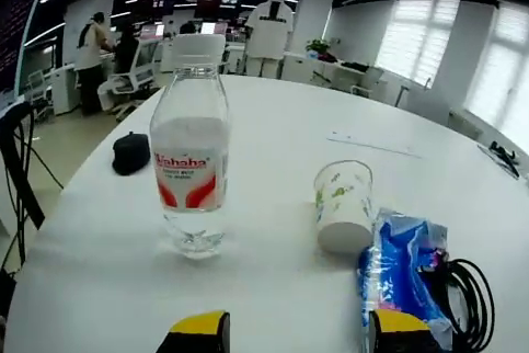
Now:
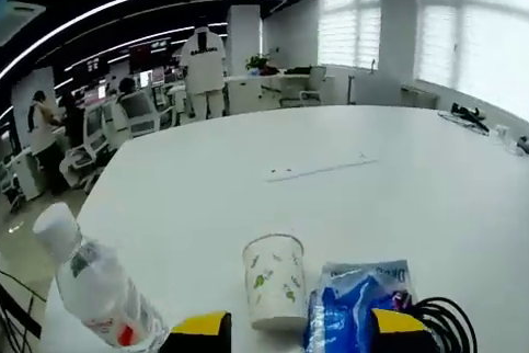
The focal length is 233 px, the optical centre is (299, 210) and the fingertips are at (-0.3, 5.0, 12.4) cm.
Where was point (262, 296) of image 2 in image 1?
[342, 204]
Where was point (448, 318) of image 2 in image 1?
[472, 282]
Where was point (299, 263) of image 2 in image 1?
[371, 191]
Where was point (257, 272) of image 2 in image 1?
[338, 185]
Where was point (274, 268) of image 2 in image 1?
[354, 184]
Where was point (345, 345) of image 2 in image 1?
[398, 276]
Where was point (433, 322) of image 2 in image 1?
[459, 282]
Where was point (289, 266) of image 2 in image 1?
[366, 189]
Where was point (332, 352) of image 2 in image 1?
[387, 279]
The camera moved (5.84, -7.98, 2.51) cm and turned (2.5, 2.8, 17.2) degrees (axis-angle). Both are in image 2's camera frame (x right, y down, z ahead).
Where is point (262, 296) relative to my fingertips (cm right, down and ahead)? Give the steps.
Match in image 1: (342, 204)
Lens distortion: small
Corrected for the turn = (342, 204) rotated by (-2.5, -2.8, -17.2) degrees = (328, 203)
Disparity in y = 203 - 296 = -93 px
Pixels from centre = 203 - 210 = -7 px
Depth = (focal length * move down - pixels from centre * move ahead) / disparity = (233 * (-7.98) - (-7) * 2.51) / (-93) = (-1859.34 - (-17.57)) / (-93) = -1841.77 / (-93) = 19.8 cm
Right of the camera ≈ -3.3 cm
Down from the camera ≈ 7.7 cm
From the fingertips = (right, down, depth) - fingertips = (-3.3, 7.7, 19.8) - (-0.3, 5.0, 12.4) = (-3.0, 2.7, 7.4) cm
Would the fingertips close on that exact spot? no
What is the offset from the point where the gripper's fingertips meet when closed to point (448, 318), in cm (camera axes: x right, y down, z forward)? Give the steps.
Match in image 1: (472, 282)
Lens distortion: too large to triangulate
Depth ≈ 19.3 cm
Right of the camera ≈ 16.1 cm
Down from the camera ≈ 11.6 cm
From the fingertips = (right, down, depth) - fingertips = (16.1, 11.6, 19.3) - (-0.3, 5.0, 12.4) = (16.4, 6.6, 6.9) cm
Would the fingertips close on that exact spot? no
